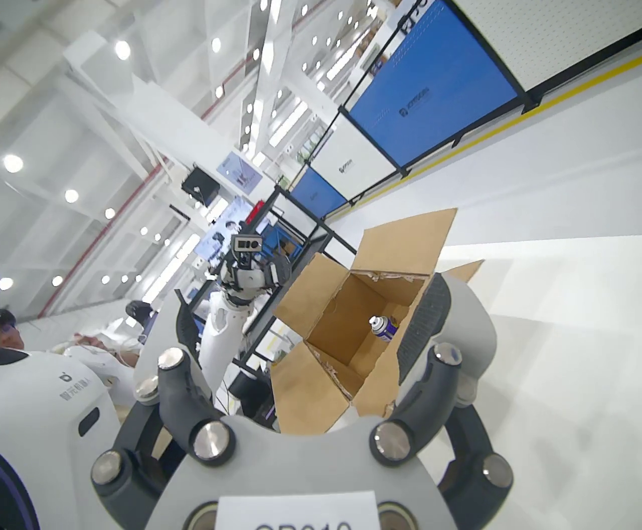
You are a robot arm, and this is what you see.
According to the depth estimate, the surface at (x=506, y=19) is 1.42 meters from the camera.
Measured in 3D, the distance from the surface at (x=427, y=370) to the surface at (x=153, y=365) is 0.09 meters.
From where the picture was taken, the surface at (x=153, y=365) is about 0.08 meters away.
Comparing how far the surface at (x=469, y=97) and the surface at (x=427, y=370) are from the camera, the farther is the surface at (x=469, y=97).
